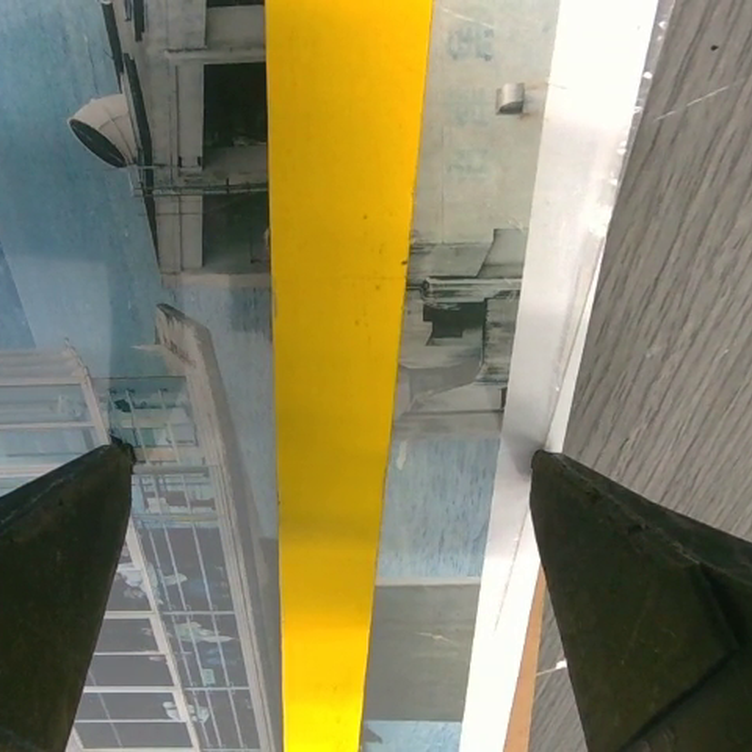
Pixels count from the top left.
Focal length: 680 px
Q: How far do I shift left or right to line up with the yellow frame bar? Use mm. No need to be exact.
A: right by 3
